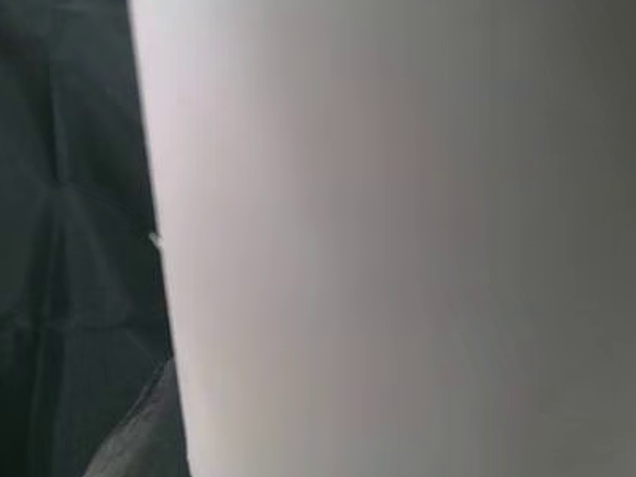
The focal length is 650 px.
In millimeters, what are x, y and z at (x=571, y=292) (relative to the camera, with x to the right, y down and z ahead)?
(19, 4, 48)

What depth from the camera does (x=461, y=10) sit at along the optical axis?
0.043 metres

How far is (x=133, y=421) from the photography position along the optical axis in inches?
2.72

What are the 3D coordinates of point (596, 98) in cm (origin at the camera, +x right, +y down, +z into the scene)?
(1.9, -0.9, 4.3)

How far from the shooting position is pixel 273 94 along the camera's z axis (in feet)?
0.155

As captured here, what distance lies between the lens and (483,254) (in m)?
0.047

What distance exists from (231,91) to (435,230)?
18mm

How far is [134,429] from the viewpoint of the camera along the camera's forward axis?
6.5cm

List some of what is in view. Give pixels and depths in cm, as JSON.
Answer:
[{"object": "leg", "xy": [458, 243], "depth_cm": 4.7}]

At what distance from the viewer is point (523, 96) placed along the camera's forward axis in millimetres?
44

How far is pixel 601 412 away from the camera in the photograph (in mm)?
52

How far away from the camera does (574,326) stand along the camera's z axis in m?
0.049
